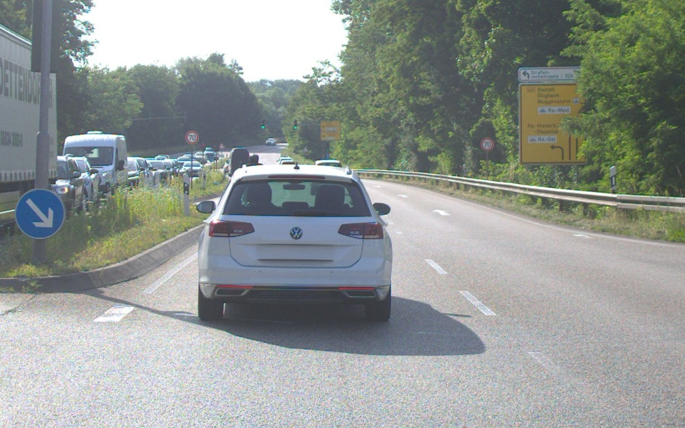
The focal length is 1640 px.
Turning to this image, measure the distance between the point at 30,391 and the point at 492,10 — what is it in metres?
68.0

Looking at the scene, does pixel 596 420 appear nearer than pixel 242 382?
Yes

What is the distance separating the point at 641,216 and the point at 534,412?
27.7 m

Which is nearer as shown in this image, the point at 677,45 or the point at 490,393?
the point at 490,393

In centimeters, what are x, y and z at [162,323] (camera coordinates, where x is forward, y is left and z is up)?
(1483, 163, -98)

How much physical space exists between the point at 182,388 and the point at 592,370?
3071mm

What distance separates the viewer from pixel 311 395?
1051cm

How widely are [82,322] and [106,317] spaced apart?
446 millimetres

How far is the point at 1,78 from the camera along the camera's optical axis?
92.5 feet

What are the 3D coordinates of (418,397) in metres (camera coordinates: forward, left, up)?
(10.59, -0.49, -1.17)

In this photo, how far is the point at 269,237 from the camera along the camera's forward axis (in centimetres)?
1366

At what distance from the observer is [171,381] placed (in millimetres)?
10949

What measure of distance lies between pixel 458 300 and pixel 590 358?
4938 millimetres

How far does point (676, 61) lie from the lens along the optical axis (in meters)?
45.7

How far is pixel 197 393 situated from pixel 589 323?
227 inches

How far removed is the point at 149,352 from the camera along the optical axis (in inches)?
501

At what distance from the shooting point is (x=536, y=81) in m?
60.8

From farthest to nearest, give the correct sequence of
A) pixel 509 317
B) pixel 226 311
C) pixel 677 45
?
pixel 677 45 > pixel 509 317 > pixel 226 311

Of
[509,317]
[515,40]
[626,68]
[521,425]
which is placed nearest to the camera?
[521,425]

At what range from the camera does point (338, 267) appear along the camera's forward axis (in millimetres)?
13732

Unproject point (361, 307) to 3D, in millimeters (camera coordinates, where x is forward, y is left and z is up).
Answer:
(14049, -166, -795)

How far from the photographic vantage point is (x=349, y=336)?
1391 centimetres
